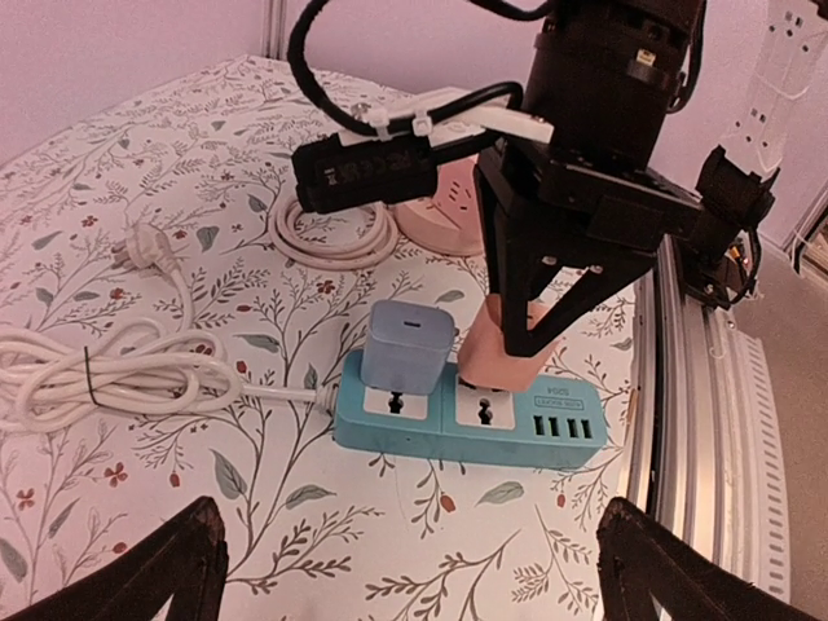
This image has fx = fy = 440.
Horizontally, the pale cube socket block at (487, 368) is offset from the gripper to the right.
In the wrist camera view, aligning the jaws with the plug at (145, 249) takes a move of 0.19 m to the left and 0.01 m up.
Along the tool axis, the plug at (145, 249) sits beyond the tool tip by 0.21 m.
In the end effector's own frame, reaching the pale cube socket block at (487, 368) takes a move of 0.04 m to the right, 0.04 m down and 0.13 m forward.
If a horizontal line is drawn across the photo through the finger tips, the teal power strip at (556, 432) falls above it.
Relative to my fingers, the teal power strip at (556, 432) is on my right.
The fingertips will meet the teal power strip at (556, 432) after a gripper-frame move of 0.08 m to the right, 0.08 m down and 0.12 m forward.
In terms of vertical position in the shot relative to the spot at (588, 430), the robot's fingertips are further down.
